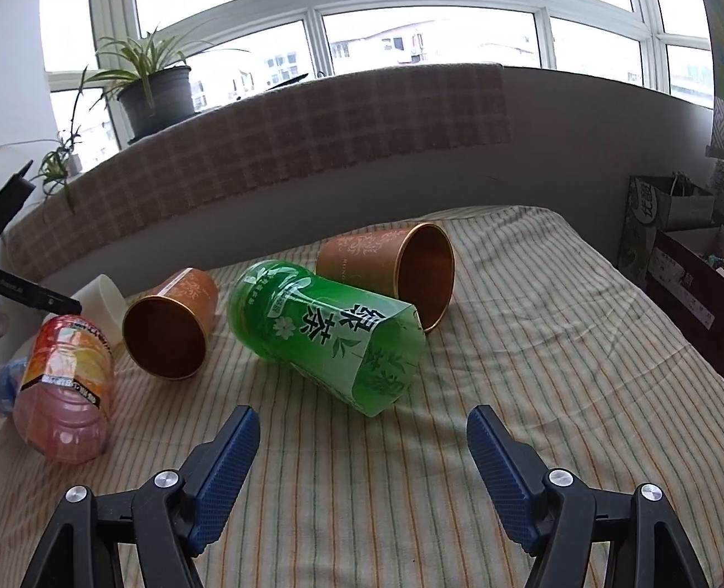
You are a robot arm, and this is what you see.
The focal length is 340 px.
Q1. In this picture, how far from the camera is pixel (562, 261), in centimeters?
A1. about 26.9 centimeters

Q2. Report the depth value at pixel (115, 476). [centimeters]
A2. about 16.2 centimeters

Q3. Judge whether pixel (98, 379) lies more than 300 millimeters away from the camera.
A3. no

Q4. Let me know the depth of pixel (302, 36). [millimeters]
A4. about 936 millimeters

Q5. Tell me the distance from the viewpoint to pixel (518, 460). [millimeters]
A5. about 75 millimeters

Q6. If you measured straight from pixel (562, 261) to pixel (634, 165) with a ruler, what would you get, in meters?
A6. about 0.470 meters

